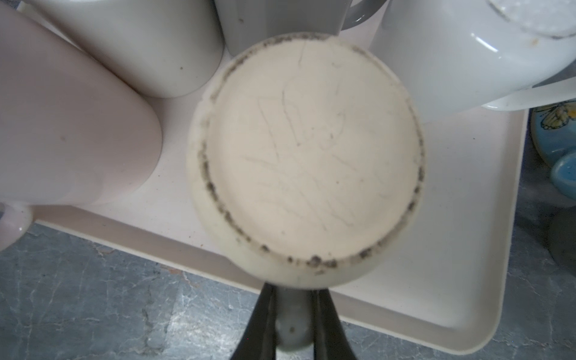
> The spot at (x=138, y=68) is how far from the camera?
roughly 4.6 inches
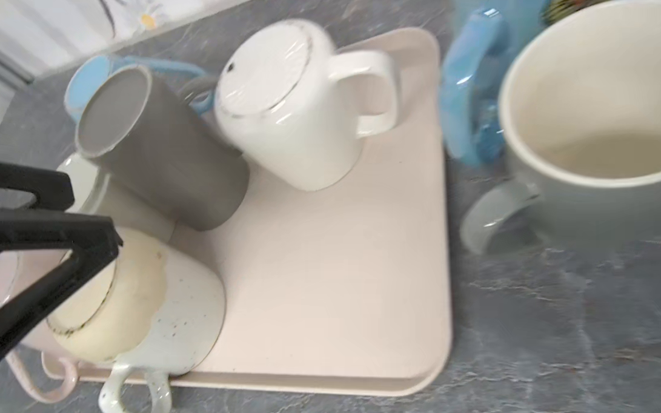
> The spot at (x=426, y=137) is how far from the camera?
roughly 12.2 inches
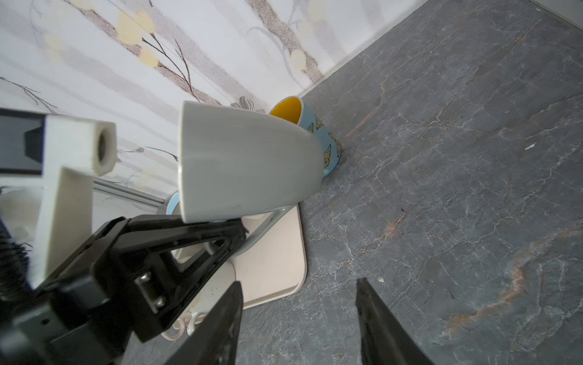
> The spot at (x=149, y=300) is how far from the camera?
roughly 5.3 inches
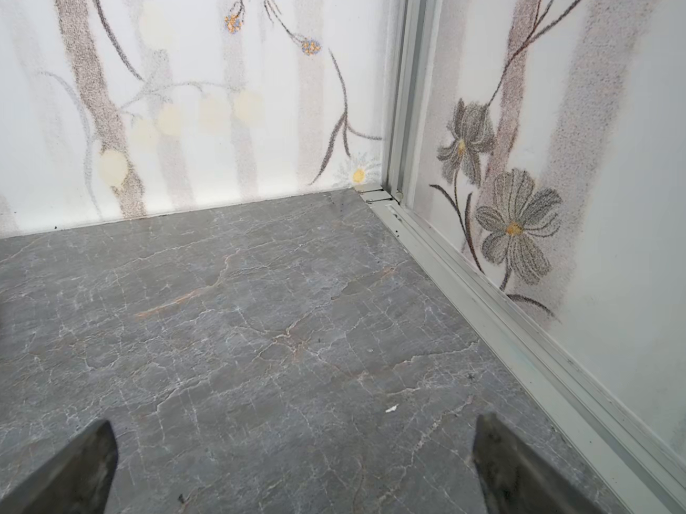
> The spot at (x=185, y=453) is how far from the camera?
roughly 8.3 inches
